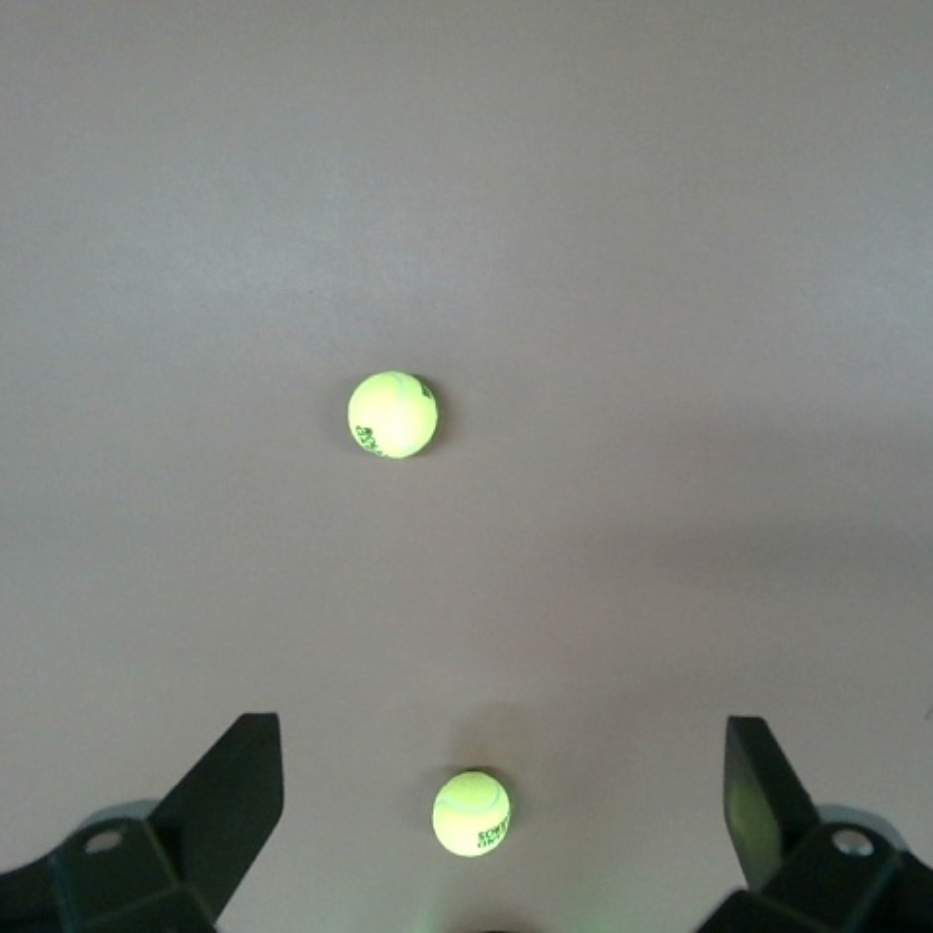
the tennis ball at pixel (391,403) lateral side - left
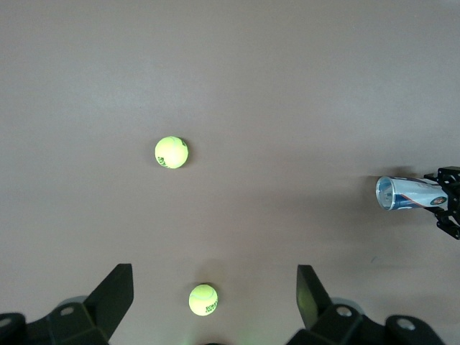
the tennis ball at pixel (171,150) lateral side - left
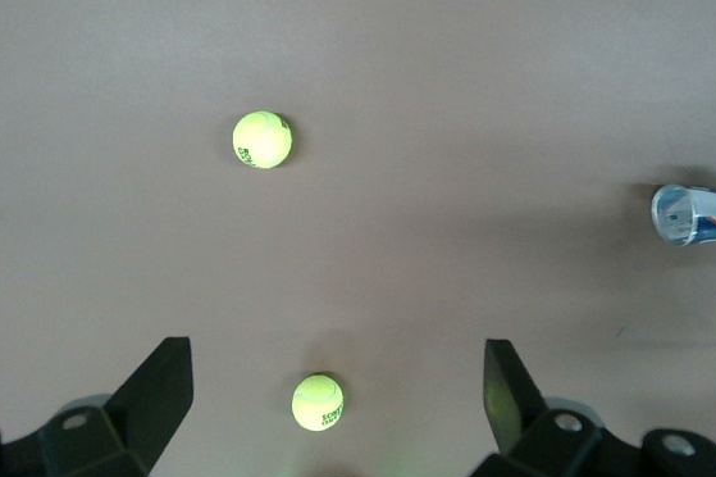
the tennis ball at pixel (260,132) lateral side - left
